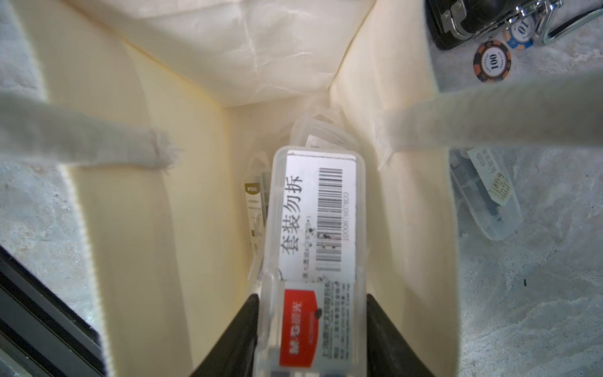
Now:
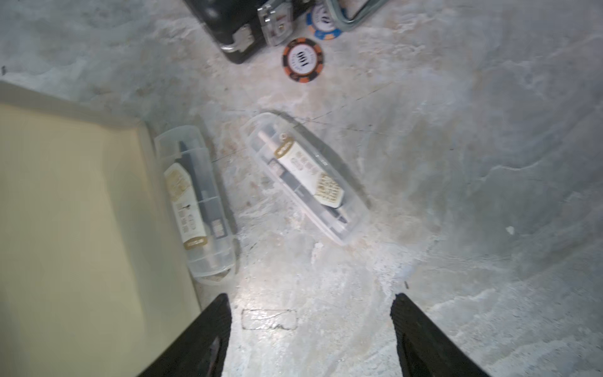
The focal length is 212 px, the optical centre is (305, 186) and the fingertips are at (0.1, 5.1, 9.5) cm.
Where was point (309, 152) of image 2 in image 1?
[491, 151]
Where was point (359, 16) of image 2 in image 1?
[556, 35]
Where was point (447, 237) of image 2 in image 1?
[565, 248]
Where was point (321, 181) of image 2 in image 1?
[497, 180]
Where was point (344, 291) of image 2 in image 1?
[476, 279]
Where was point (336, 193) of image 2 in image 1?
[505, 194]
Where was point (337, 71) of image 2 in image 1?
[517, 81]
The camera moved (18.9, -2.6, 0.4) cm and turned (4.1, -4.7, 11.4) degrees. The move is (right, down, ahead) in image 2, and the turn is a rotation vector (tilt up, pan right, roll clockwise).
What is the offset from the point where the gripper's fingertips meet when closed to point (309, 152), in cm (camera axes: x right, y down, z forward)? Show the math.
Match in image 1: (491, 151)
Lens distortion: small
Without the rotation = (491, 151) rotated by (-4.1, 4.7, -11.4) degrees = (511, 124)
Disparity in x = 511 - 309 = 202 px
Pixels from centre = 511 - 305 = 206 px
Depth = (focal length * move right - pixels from centre * move ahead) / disparity = (212 * 18.9 - 206 * 0.4) / 202 = (4006.8 - 82.4) / 202 = 3924.4 / 202 = 19.4 cm
Right of the camera = (x - centre x) * depth / focal length = (309 - 305) * 19.4 / 212 = 0.4 cm
Down from the camera = (y - centre y) * depth / focal length = (152 - 186) * 19.4 / 212 = -3.1 cm
Offset = (right, down, depth) - fingertips = (0.4, -3.1, 19.4) - (0.1, 5.1, 9.5) = (0.3, -8.2, 9.9) cm
Between the fingers? no
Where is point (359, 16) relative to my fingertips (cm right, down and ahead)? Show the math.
Match in image 1: (556, 35)
Lens distortion: small
Without the rotation = (556, 35) rotated by (-4.1, 4.7, -11.4) degrees = (549, -6)
Disparity in x = 549 - 359 = 190 px
Pixels from centre = 549 - 305 = 244 px
Depth = (focal length * move right - pixels from centre * move ahead) / disparity = (212 * 18.9 - 244 * 0.4) / 190 = (4006.8 - 97.6) / 190 = 3909.2 / 190 = 20.6 cm
Right of the camera ≈ 5.3 cm
Down from the camera ≈ -15.5 cm
Offset = (right, down, depth) - fingertips = (5.3, -15.5, 20.6) - (0.1, 5.1, 9.5) = (5.2, -20.6, 11.1) cm
Between the fingers? no
